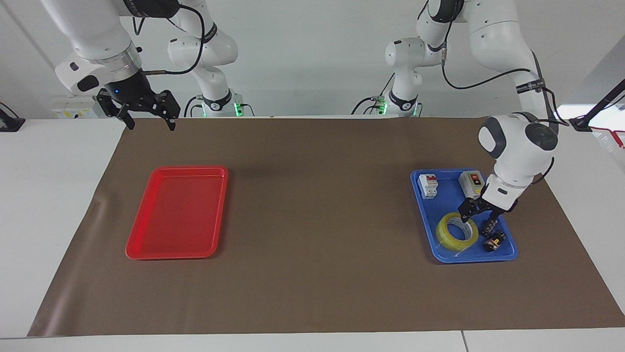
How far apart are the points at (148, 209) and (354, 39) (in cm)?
131.7
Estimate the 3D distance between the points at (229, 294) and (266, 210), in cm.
27.6
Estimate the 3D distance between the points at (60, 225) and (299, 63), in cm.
134.1
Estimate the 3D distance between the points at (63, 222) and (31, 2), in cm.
120.3
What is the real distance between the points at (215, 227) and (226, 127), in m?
0.452
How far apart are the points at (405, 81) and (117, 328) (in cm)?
125.3
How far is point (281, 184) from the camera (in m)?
1.054
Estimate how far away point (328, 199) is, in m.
1.023
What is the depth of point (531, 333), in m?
0.794
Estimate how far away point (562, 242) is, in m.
0.950
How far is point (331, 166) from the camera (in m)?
1.105
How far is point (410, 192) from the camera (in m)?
1.037
